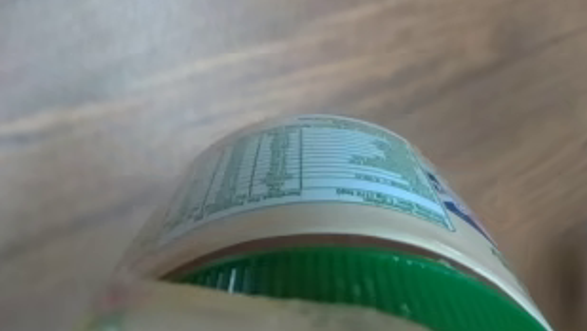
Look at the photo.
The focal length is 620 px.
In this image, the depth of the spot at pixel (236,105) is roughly 17 inches.
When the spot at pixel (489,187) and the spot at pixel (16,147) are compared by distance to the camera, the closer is the spot at pixel (16,147).
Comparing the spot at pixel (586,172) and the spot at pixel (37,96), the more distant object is the spot at pixel (586,172).
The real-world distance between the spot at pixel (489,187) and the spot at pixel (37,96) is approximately 14 inches.
